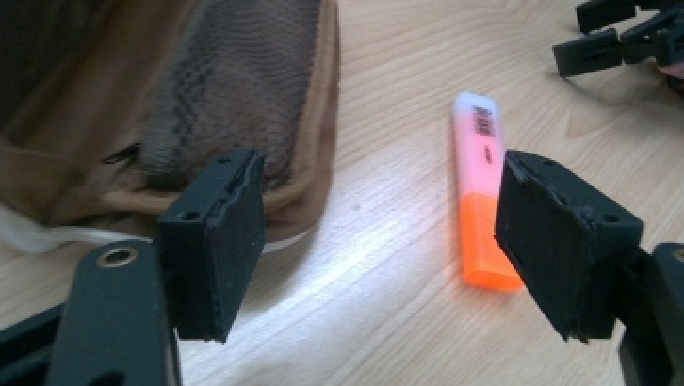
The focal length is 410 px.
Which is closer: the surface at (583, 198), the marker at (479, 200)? surface at (583, 198)
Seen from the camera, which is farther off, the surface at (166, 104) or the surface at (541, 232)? surface at (166, 104)
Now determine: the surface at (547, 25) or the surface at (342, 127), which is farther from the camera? surface at (547, 25)
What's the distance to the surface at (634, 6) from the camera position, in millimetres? 315
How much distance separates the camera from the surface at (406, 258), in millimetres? 176
